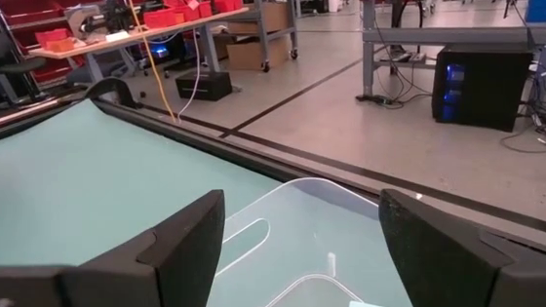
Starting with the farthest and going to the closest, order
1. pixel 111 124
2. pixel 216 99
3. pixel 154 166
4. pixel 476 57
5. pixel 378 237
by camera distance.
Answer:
pixel 216 99, pixel 476 57, pixel 111 124, pixel 154 166, pixel 378 237

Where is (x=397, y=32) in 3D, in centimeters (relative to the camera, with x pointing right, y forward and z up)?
(88.1, 221.9, 85.7)

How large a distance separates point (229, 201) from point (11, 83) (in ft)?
12.439

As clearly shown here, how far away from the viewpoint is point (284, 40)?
3598mm

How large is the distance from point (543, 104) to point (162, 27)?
2690mm

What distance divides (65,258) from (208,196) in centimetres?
28.0

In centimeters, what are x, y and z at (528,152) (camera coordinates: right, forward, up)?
(139.7, 171.8, 0.6)

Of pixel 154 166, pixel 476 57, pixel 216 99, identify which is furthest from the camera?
pixel 216 99

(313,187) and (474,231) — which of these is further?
(313,187)

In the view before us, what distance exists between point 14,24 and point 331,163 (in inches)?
135.61

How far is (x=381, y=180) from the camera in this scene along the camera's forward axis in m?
1.662

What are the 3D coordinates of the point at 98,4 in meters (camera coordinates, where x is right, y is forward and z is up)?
(-1.285, 2.280, 1.102)

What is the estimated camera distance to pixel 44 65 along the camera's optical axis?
3144mm

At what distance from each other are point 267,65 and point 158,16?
4.468ft

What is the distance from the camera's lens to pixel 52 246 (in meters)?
0.315

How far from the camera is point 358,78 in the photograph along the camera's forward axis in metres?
2.980

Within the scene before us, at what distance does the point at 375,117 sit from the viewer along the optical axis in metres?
2.271

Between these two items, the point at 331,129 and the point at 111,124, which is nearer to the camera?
the point at 111,124

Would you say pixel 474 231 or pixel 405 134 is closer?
pixel 474 231

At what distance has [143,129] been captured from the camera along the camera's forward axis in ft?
1.748

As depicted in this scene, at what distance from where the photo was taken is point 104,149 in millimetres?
488

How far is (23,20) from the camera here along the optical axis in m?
3.125

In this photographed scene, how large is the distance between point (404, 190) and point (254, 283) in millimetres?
1500
